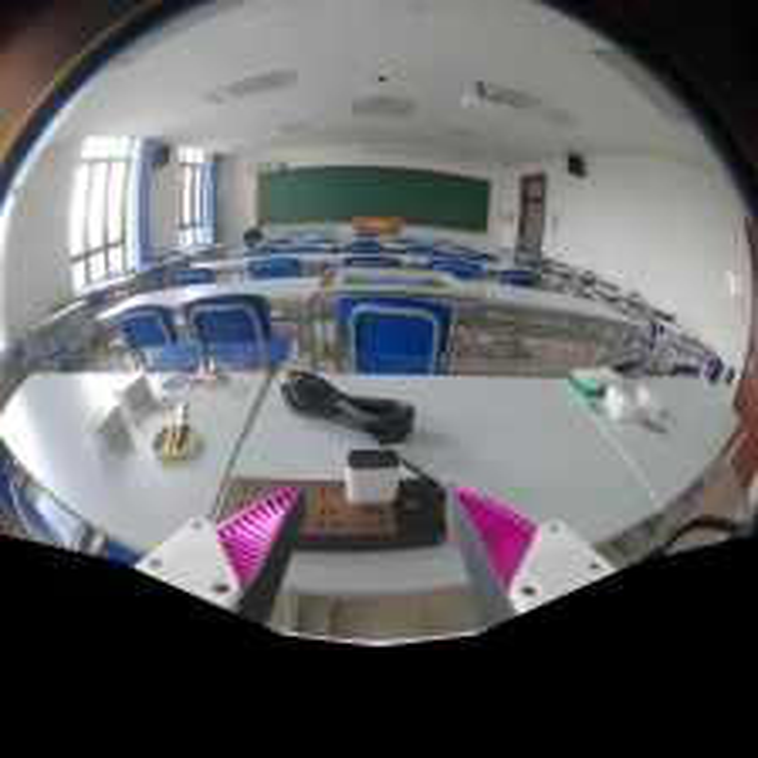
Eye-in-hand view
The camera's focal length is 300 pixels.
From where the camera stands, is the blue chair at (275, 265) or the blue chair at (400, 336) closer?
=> The blue chair at (400, 336)
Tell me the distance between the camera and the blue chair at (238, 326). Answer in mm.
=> 1040 mm
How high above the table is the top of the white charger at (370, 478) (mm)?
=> 82 mm
